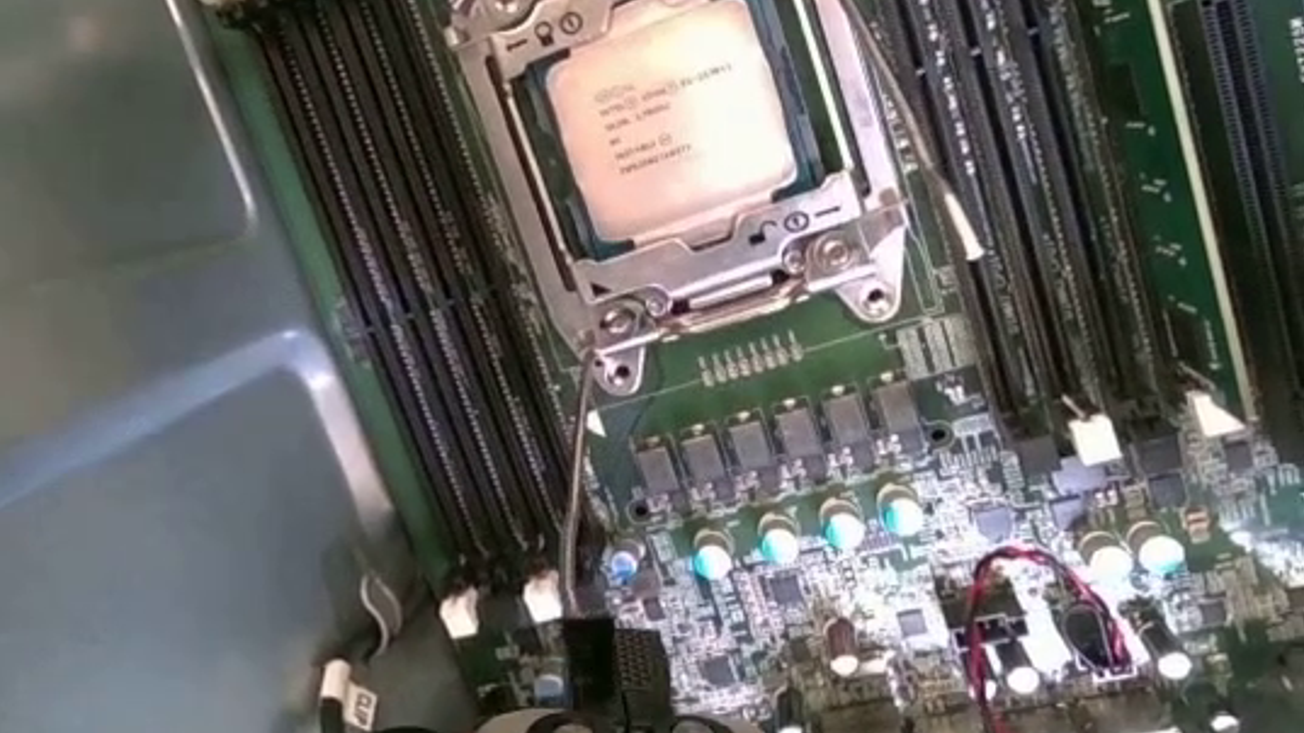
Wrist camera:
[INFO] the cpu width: 4.3 cm
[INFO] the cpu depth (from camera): 18.7 cm
